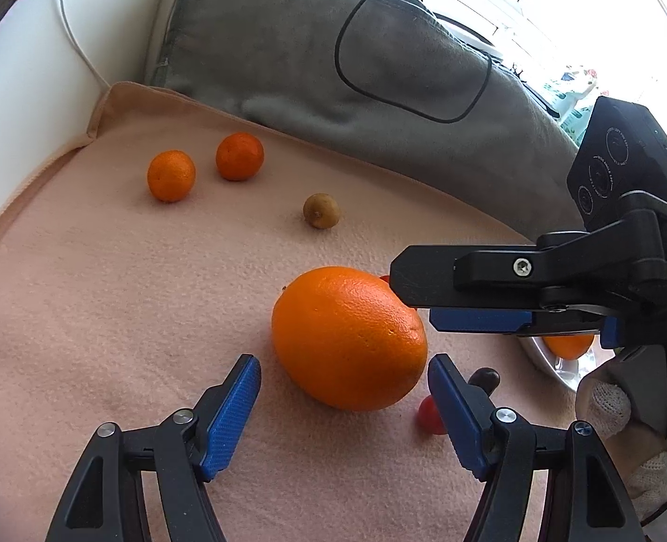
> Estimate the distance from the camera to the small brown fruit at (x=321, y=210).
(a) 70 cm
(b) 38 cm
(c) 21 cm
c
> Camera-to-grey cushion at (x=303, y=65) range?
(a) 110 cm
(b) 51 cm
(c) 237 cm
(d) 23 cm
d
> From the camera, how far is the big orange at (x=346, y=337)?
(a) 11 cm
(b) 36 cm
(c) 20 cm
a
> Please report how much more distance separates the camera from the dark fruit at (x=486, y=377) than from the pink cloth at (x=116, y=323).
(a) 2 cm
(b) 11 cm
(c) 5 cm
c
> The orange fruit at (x=568, y=346) is how far from the big orange at (x=346, y=337)?
(a) 12 cm
(b) 9 cm
(c) 18 cm
(d) 26 cm
d
> Of the orange fruit at (x=568, y=346) and the spot at pixel (x=170, y=234), which sits deeper in the scene?
(a) the spot at pixel (x=170, y=234)
(b) the orange fruit at (x=568, y=346)
b
> What depth does the camera see the spot at pixel (x=269, y=105) at?
(a) 27 cm
(b) 42 cm
(c) 17 cm
(d) 67 cm
a
